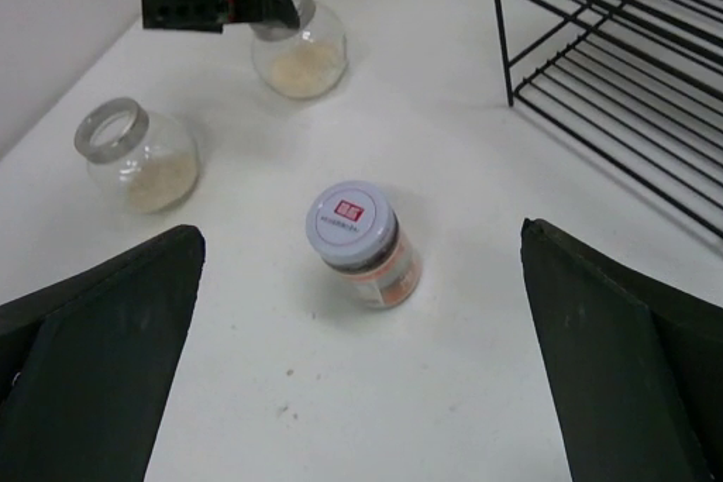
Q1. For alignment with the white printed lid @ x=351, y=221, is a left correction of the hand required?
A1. Yes

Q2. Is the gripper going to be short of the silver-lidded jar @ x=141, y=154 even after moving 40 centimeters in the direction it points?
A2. No

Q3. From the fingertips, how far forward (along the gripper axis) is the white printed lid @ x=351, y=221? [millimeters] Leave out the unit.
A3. 133

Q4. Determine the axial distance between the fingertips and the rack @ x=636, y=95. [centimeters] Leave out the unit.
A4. 27.7

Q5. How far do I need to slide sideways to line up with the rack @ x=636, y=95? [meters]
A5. right: 0.233

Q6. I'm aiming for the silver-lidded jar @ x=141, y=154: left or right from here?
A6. left

